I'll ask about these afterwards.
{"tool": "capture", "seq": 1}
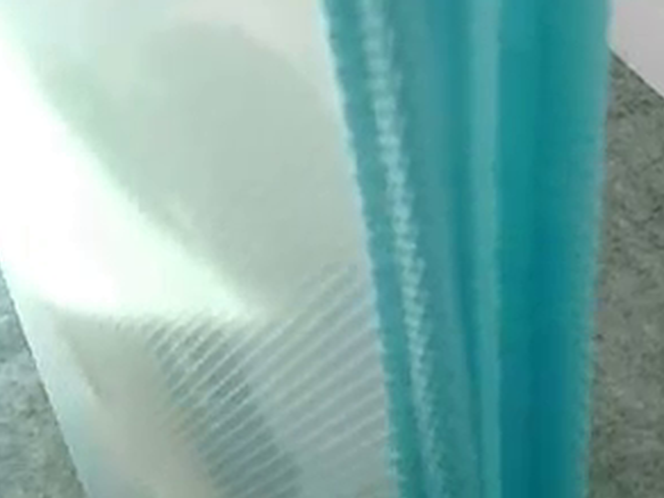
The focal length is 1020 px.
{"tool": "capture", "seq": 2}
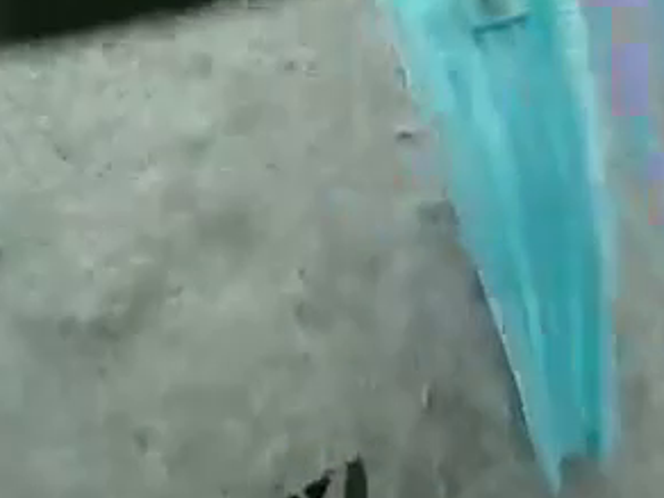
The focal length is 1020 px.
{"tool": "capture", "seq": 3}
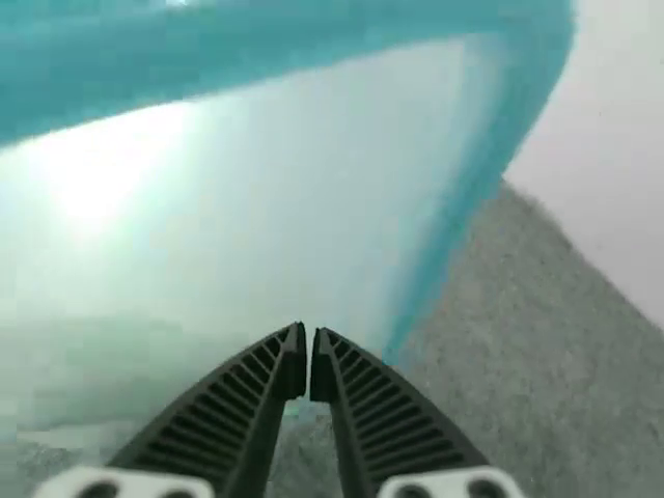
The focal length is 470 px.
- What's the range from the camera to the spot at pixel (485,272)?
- Approximately 40.2 cm.
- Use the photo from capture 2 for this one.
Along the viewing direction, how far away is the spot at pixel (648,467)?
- Approximately 31.9 cm.
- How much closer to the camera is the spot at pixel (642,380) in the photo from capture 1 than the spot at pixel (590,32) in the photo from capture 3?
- 7.4 cm.
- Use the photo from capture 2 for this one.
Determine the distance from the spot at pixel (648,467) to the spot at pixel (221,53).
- Approximately 20.1 cm.
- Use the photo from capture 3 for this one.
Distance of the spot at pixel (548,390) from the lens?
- Approximately 35.7 cm.
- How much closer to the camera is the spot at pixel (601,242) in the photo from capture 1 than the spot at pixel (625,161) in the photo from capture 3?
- 6.5 cm.
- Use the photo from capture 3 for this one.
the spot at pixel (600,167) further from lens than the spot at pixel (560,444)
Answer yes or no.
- Yes.
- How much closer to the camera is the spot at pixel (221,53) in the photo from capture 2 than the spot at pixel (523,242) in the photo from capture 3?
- 6.9 cm.
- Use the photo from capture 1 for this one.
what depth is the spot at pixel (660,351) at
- Approximately 30.5 cm.
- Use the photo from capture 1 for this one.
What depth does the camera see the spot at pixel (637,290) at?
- Approximately 31.8 cm.
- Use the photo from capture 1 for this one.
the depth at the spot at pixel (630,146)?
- Approximately 35.7 cm.
